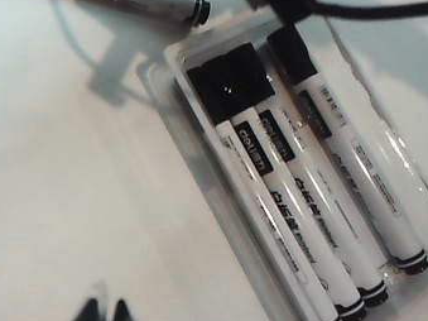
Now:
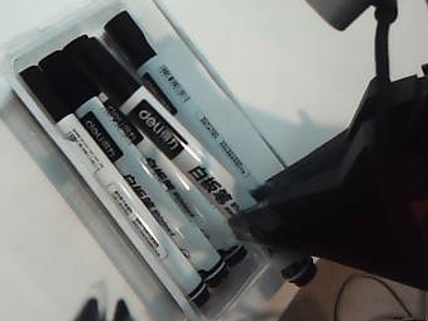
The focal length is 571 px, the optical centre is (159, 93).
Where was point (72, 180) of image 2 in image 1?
[217, 185]
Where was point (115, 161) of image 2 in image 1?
[264, 175]
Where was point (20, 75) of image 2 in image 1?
[187, 74]
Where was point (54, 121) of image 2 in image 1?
[214, 125]
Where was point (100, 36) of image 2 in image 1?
[261, 45]
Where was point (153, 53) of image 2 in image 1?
[314, 71]
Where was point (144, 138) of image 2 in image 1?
[295, 156]
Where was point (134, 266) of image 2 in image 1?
[268, 285]
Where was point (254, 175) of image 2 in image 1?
[406, 215]
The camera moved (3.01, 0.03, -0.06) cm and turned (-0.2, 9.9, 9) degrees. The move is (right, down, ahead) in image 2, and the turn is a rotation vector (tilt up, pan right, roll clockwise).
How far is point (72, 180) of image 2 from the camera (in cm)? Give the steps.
In image 1: (217, 185)
Lens distortion: small
Without the rotation = (217, 185) rotated by (0.2, -9.9, -9) degrees = (132, 180)
Disparity in x = 132 − 72 = 60 px
Pixels from centre = 132 − 159 = -27 px
Depth = (focal length × move right − pixels from centre × move ahead) / disparity = (571 × 3.01 − (-27) × (-0.06)) / 60 = (1718.71 − 1.62) / 60 = 1717.09 / 60 = 28.6 cm
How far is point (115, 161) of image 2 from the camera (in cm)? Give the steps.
In image 1: (264, 175)
Lens distortion: small
Without the rotation = (264, 175) rotated by (0.2, -9.9, -9) degrees = (176, 162)
Disparity in x = 176 − 115 = 61 px
Pixels from centre = 176 − 159 = 17 px
Depth = (focal length × move right − pixels from centre × move ahead) / disparity = (571 × 3.01 − 17 × (-0.06)) / 61 = (1718.71 − (-1.02)) / 61 = 1719.73 / 61 = 28.2 cm
